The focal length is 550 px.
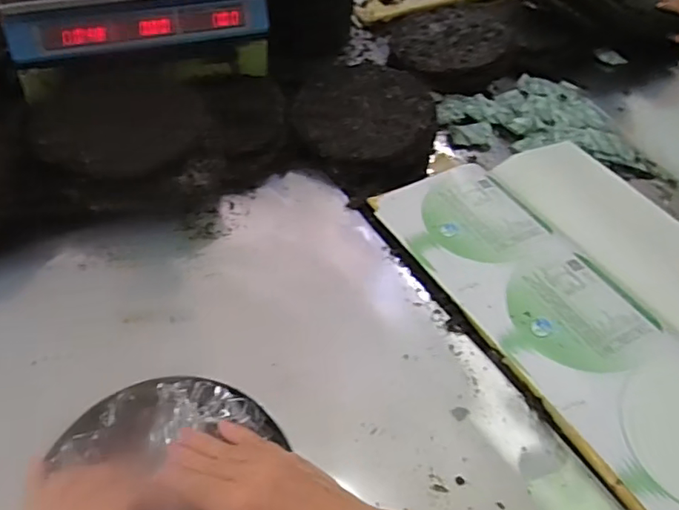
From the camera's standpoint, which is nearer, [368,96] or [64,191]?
[64,191]

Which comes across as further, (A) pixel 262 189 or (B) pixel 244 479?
(A) pixel 262 189

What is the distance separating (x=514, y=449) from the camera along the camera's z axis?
20.04 inches

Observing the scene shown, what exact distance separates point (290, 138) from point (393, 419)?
1.397 feet

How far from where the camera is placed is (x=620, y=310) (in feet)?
1.958

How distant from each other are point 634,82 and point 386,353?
0.910 meters

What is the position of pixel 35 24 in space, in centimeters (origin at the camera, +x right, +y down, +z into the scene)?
(-38.1, -28.8, 68.8)

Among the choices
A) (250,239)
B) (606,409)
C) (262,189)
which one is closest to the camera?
(606,409)

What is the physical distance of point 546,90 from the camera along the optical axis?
3.253 feet

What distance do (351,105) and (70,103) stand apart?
389mm

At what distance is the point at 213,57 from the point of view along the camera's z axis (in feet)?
2.918

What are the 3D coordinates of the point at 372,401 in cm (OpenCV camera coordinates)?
(3.2, 14.2, 53.4)

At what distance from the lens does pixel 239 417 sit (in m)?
0.404

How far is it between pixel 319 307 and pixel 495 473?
23.9 cm

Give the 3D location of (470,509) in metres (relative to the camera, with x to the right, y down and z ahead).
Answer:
(0.111, 0.216, 0.470)

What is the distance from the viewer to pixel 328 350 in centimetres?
57.3

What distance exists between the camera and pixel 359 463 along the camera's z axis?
0.490 meters

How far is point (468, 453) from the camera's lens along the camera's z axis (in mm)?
506

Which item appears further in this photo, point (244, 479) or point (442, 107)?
point (442, 107)

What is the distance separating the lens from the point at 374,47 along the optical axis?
1080 mm

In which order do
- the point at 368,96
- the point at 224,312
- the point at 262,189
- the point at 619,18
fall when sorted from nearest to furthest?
the point at 224,312
the point at 262,189
the point at 368,96
the point at 619,18

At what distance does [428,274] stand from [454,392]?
0.150 metres

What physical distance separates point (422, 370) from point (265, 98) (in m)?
0.466
